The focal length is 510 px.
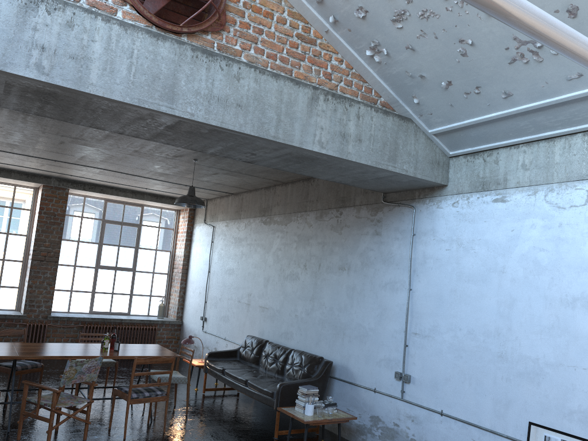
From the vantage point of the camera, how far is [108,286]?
41.8ft

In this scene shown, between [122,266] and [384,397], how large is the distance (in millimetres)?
8522

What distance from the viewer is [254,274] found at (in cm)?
1001

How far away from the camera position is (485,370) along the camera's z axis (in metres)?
5.38

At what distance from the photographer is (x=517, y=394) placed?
5043mm

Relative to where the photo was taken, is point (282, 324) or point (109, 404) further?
point (282, 324)

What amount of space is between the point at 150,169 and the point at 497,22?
22.3ft

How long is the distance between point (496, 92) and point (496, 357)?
8.84 feet

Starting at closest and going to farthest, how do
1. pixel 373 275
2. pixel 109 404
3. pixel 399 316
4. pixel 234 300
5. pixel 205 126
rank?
pixel 205 126
pixel 399 316
pixel 373 275
pixel 109 404
pixel 234 300

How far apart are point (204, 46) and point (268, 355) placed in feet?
17.6

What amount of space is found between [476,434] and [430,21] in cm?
418

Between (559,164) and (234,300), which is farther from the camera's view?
(234,300)

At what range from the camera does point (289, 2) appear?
516cm

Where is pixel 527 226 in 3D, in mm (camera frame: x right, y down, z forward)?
(2389, 62, 5200)

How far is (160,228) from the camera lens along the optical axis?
532 inches

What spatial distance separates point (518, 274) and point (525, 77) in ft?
6.41

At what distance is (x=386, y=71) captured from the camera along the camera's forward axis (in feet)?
17.8

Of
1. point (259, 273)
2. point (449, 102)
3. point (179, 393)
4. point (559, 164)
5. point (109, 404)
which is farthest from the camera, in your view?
point (259, 273)

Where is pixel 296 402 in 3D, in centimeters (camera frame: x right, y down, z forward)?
(3, 237, 663)

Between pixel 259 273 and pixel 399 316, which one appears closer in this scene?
pixel 399 316

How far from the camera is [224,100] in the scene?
182 inches

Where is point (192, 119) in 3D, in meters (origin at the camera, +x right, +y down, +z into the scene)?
(-0.89, -0.88, 4.44)

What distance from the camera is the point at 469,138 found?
5.74 meters
